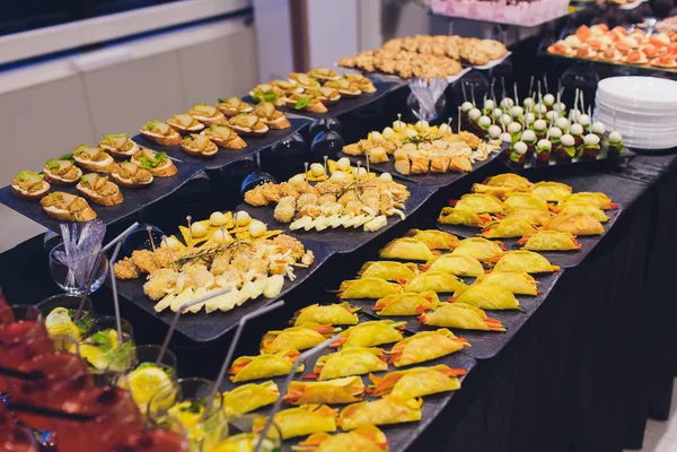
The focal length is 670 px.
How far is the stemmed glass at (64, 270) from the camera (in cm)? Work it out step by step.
Edges: (49, 269), (108, 269)
Physical size ≈ 18.5 cm
Apparent size = 108 − 49 = 59 px
Distance from the camera = focal length × physical size / apparent size = 670 × 18.5 / 59 = 210.1 cm
